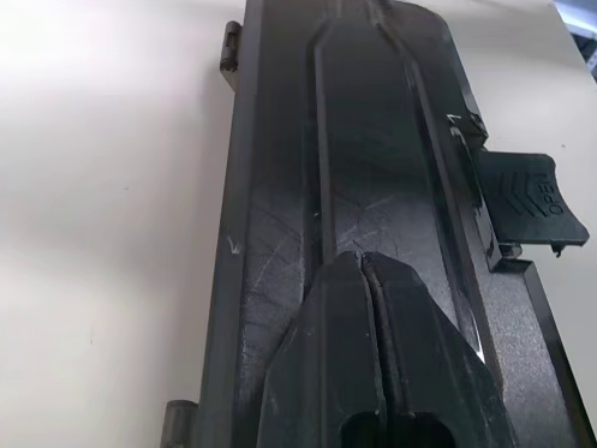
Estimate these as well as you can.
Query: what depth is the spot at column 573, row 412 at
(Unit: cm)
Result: 9.6 cm
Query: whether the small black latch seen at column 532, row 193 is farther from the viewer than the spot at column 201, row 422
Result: yes
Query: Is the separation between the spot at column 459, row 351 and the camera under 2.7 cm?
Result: no
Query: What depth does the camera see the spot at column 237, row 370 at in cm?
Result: 8.4 cm
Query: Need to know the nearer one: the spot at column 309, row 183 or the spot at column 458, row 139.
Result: the spot at column 309, row 183
